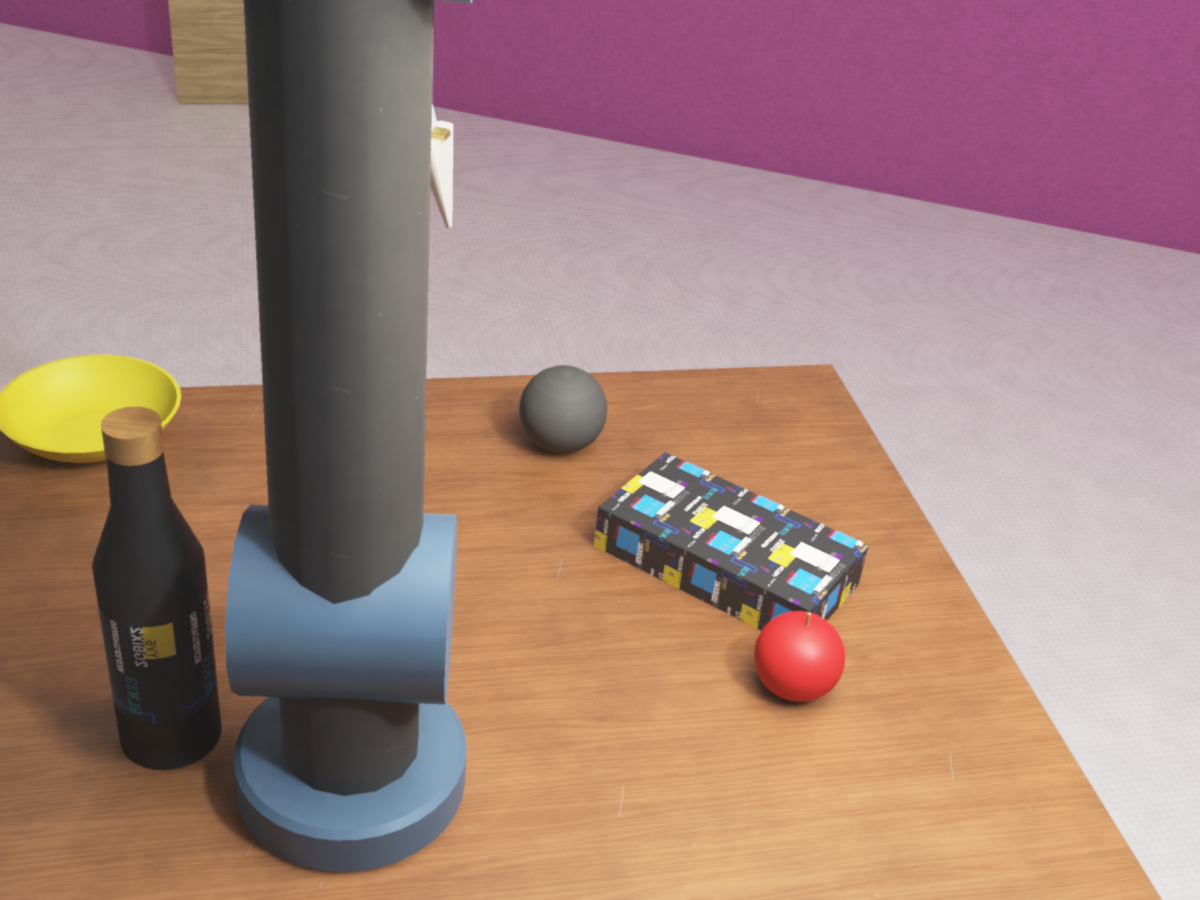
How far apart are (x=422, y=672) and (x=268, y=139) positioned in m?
0.280

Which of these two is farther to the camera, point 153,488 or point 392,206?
point 153,488

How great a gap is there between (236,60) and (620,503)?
2705 millimetres

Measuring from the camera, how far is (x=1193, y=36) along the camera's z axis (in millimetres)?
2975

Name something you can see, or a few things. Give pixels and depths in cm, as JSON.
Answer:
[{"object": "box", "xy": [728, 544], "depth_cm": 99.8}, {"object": "bowl", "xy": [78, 402], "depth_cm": 112.8}]

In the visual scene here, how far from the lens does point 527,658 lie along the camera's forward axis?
94.1cm

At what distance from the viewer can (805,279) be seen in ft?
9.692

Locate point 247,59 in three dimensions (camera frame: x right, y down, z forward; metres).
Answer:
(-0.149, -0.165, 0.594)

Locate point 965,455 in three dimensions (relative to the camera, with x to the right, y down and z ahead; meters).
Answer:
(0.641, 0.010, 2.463)

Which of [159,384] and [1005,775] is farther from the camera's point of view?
[159,384]

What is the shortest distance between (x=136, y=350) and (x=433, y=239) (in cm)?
70.6

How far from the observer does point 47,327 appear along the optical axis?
254.9cm

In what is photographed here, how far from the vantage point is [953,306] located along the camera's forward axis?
2.912 meters

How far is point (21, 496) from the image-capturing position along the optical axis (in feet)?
3.396

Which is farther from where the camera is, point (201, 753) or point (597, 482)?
point (597, 482)

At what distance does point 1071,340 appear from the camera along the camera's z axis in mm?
2836

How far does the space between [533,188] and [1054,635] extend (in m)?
1.640

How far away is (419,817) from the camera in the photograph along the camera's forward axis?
0.785 meters
